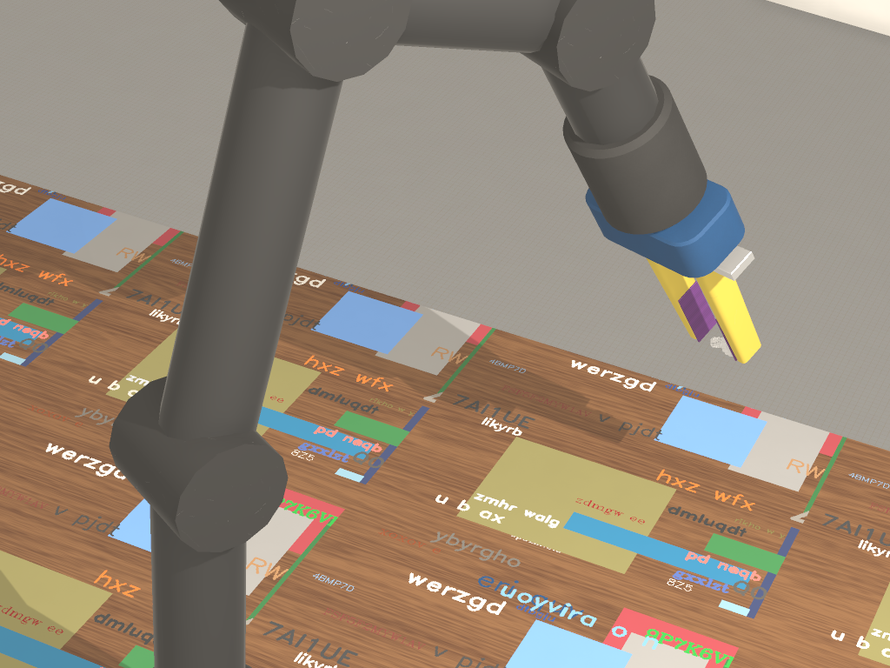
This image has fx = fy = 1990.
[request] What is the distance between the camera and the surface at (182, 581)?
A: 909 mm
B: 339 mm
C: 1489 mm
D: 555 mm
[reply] A
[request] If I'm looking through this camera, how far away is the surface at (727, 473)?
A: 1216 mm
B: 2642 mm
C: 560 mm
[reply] A
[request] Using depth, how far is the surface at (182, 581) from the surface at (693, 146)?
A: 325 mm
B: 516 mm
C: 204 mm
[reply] A
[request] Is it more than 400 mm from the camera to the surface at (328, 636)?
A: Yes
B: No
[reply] A
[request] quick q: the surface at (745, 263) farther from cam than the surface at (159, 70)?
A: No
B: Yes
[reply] A
